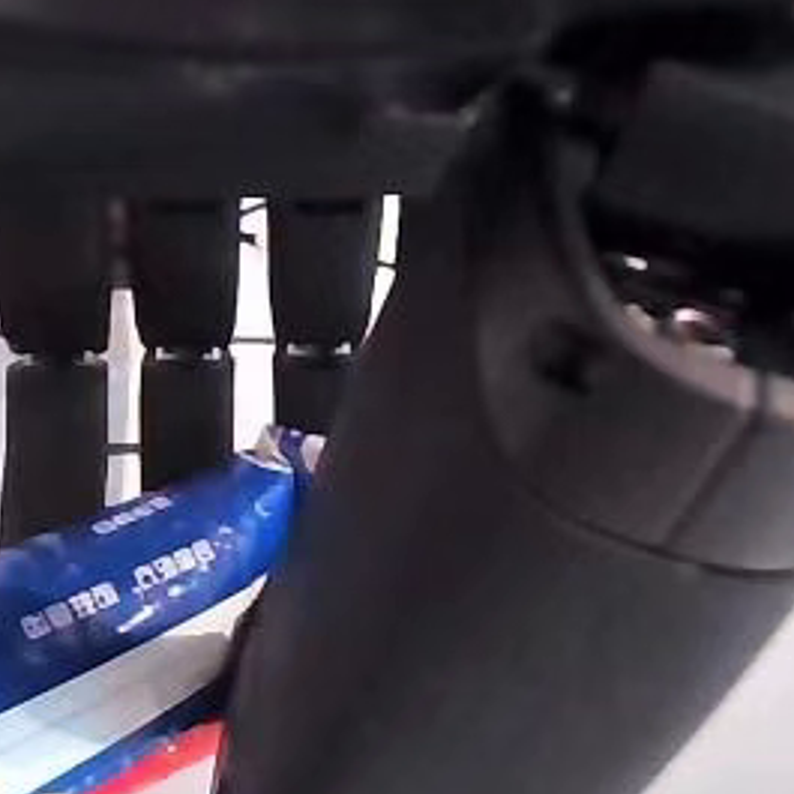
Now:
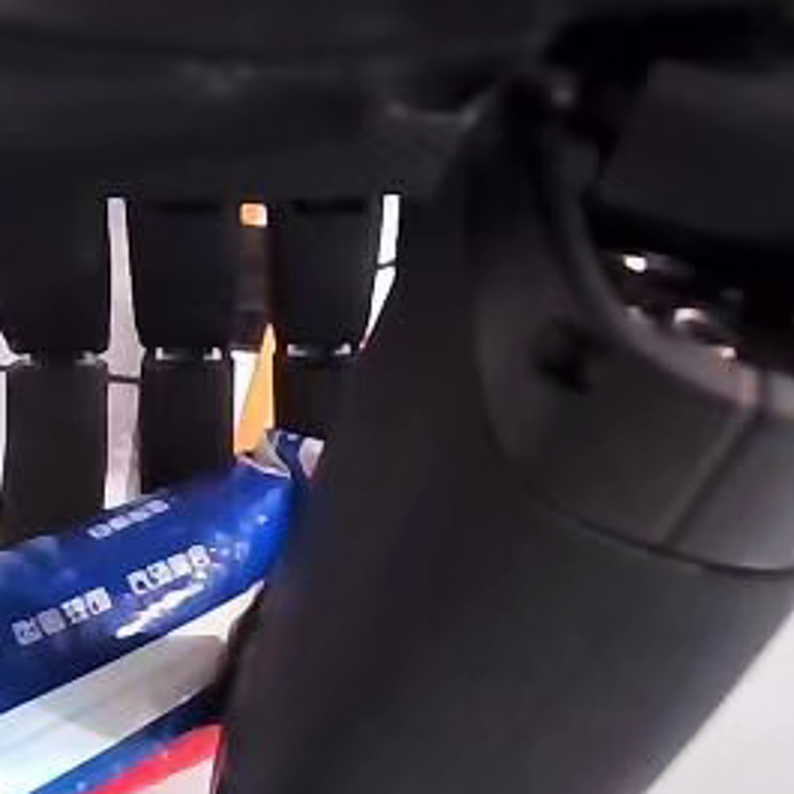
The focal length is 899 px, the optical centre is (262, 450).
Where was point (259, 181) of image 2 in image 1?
on the gripper
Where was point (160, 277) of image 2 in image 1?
on the gripper
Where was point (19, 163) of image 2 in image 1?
on the gripper
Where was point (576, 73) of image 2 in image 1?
on the gripper
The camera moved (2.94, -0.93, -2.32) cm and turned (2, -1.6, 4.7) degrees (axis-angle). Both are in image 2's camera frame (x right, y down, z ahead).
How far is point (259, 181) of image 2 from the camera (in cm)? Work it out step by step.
In image 1: it moves with the camera, so can't triangulate
Depth by eye ≈ 7.9 cm
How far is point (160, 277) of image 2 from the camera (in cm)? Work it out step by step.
In image 1: it moves with the camera, so can't triangulate
Depth by eye ≈ 13.4 cm
